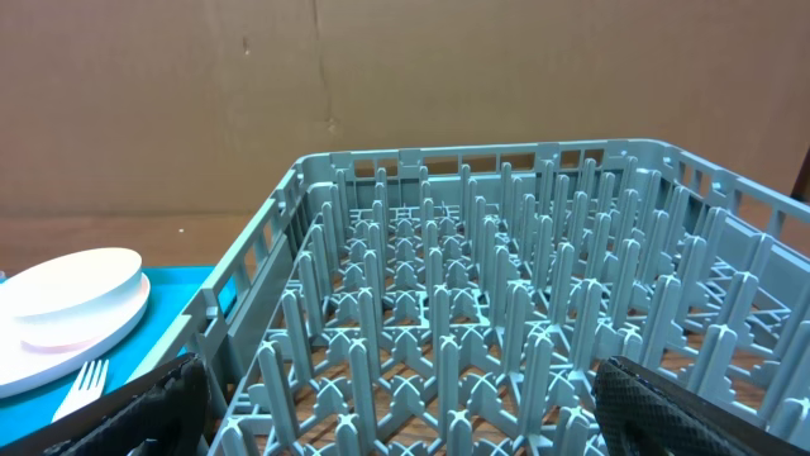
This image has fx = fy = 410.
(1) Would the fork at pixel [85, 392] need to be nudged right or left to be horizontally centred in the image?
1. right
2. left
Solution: 1. right
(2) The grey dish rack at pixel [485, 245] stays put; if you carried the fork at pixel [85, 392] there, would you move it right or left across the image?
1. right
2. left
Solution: 1. right
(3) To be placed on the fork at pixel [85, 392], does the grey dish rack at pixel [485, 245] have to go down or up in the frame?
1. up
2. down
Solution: 2. down
